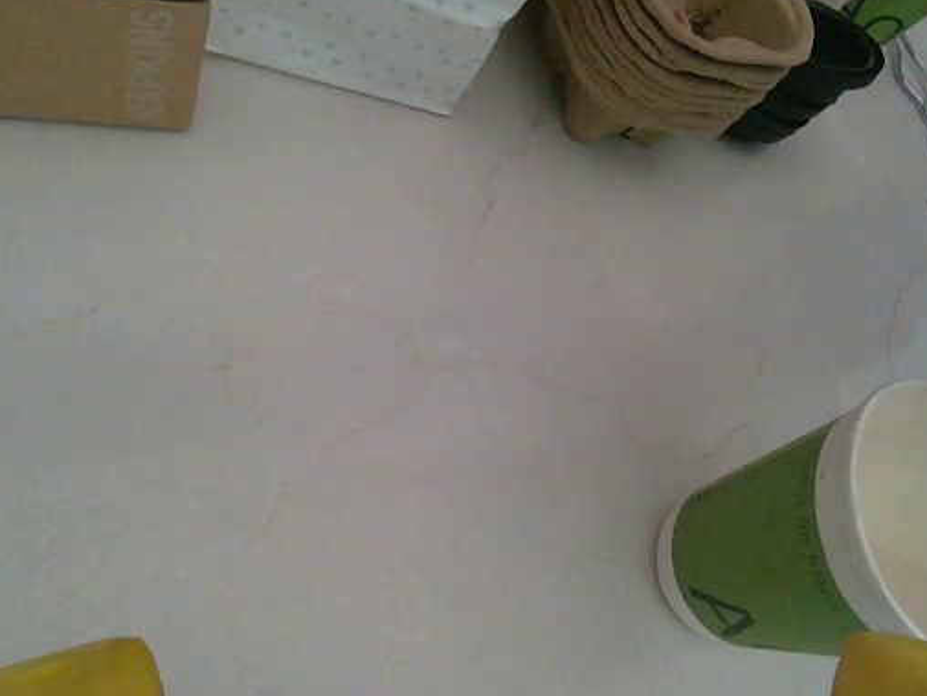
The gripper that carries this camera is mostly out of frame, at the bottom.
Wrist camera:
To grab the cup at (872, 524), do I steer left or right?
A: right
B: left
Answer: A: right
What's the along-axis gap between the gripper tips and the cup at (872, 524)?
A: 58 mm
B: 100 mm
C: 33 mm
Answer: B: 100 mm
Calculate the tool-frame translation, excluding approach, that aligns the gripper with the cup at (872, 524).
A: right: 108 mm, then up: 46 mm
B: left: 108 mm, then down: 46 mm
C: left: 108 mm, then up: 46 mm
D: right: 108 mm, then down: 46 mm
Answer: D: right: 108 mm, then down: 46 mm
